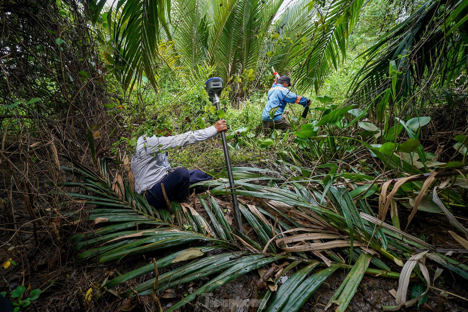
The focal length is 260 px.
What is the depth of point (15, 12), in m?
1.337
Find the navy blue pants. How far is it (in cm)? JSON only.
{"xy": [174, 186], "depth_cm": 203.8}
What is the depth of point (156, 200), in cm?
201.8
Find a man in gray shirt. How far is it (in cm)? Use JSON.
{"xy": [159, 165], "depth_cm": 220.4}
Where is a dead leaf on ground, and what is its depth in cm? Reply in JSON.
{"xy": [188, 255], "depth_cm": 138.7}
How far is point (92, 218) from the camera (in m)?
1.581
